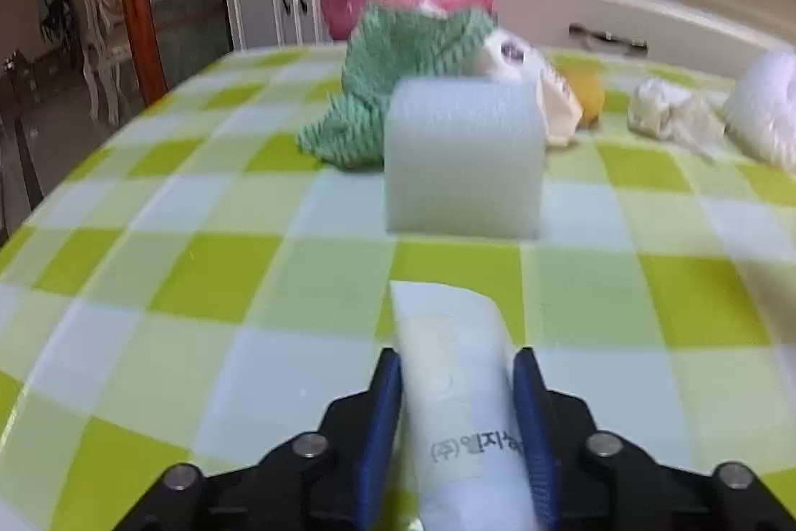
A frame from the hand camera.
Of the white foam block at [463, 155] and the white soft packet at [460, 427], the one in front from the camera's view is the white soft packet.
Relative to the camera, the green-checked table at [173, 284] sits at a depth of 7.0in.
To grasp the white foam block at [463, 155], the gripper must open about 2.8in.
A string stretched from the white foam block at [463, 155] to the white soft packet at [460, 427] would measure 4.5in.
